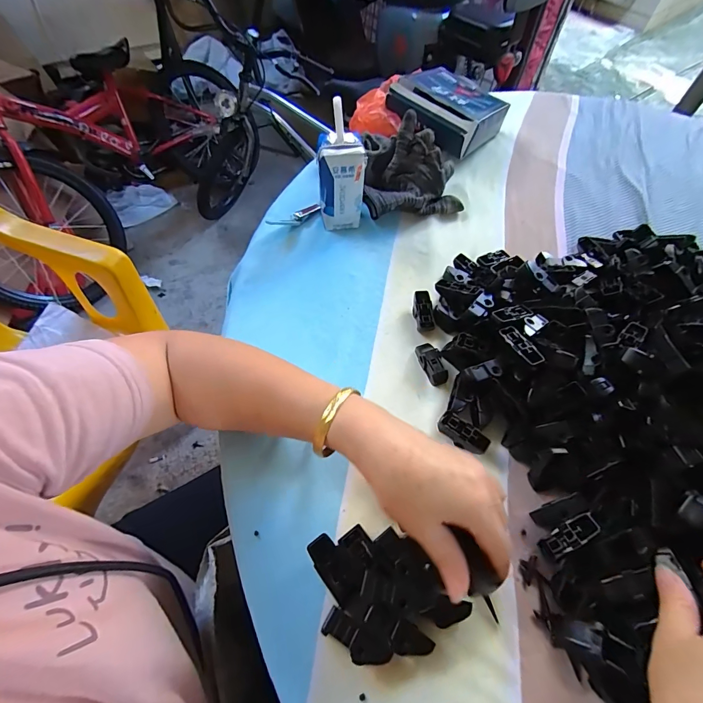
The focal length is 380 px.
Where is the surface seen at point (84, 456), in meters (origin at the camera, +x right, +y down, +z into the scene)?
(-0.168, 0.066, 0.238)

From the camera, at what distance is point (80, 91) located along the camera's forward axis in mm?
2048

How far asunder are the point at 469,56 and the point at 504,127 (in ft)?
4.638

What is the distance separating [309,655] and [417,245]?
42.3 centimetres

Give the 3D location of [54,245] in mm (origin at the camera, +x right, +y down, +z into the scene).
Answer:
(-582, -208, 740)

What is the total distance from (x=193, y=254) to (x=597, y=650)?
1706 millimetres

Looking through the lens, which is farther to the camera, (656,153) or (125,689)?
(656,153)

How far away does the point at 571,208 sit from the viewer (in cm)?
55.8

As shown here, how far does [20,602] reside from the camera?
0.600 feet

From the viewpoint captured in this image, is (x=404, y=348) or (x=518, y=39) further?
(x=518, y=39)

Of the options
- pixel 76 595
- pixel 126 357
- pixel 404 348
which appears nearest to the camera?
pixel 76 595

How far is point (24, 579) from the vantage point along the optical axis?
186 millimetres

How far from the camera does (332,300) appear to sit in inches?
16.62

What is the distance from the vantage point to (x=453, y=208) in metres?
0.513

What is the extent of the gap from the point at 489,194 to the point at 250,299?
38.4 centimetres

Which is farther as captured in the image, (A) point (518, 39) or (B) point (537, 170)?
(A) point (518, 39)

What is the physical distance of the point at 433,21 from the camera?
164.9 cm

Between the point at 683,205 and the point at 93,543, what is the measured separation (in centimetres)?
85.1

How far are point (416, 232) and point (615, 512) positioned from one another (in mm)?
366

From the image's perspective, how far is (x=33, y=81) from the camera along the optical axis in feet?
5.455

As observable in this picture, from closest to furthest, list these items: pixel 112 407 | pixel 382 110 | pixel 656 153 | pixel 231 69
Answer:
pixel 112 407, pixel 382 110, pixel 656 153, pixel 231 69

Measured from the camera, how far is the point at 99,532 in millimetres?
260

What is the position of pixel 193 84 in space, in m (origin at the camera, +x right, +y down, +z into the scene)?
(-0.858, -1.446, 2.045)
